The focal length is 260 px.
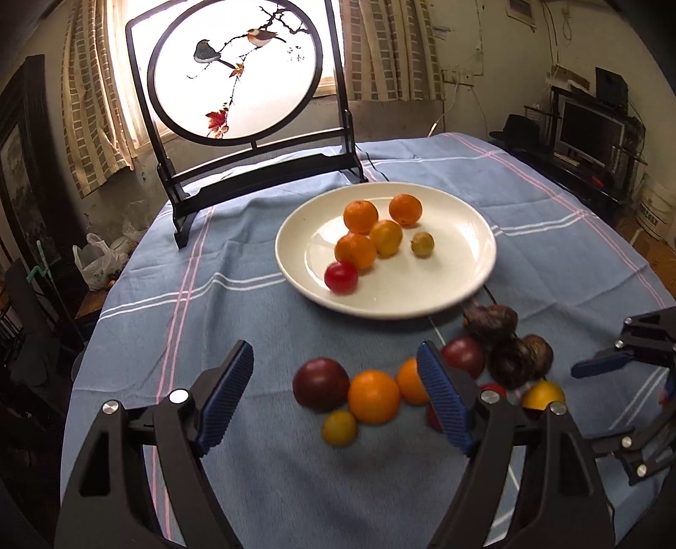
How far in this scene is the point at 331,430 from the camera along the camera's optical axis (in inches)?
5.91

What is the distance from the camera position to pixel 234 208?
44.7 cm

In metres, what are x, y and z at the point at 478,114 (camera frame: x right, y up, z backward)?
(0.754, 0.853, -0.999)

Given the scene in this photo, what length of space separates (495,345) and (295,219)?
273 mm

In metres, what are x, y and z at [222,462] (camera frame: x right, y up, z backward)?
(-0.085, -0.140, -0.147)

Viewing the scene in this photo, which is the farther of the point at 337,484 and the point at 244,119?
the point at 244,119

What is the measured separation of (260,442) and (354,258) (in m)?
0.186

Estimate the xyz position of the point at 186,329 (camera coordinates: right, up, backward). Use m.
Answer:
(-0.164, -0.057, -0.252)

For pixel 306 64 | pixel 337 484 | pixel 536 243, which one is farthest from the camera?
pixel 306 64

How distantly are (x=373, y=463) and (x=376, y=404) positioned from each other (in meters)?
0.046

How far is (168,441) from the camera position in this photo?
0.050 m

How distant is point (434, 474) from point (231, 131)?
20.03 inches

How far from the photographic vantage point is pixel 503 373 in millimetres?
161

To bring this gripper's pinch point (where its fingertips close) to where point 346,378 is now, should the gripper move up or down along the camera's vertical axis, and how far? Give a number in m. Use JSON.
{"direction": "down", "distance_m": 0.035}

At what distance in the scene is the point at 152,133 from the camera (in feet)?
1.022

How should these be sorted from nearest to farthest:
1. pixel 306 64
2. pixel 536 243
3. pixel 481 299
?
pixel 481 299
pixel 536 243
pixel 306 64

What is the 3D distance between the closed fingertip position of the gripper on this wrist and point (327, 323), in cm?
11.2

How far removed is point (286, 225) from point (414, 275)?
0.166 meters

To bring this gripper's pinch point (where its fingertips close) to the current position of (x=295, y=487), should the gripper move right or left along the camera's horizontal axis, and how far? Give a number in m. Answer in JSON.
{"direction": "left", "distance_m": 0.027}

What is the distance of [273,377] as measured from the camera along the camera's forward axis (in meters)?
0.205

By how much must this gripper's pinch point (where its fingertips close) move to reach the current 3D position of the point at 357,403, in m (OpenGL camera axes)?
(0.015, -0.048, -0.026)

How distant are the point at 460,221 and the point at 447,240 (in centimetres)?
3.8

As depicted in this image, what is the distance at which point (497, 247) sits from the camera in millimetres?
285

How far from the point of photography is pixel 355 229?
0.318 meters

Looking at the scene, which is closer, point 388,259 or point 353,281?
point 353,281

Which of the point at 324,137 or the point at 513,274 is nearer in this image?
the point at 513,274

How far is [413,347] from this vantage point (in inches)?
8.32
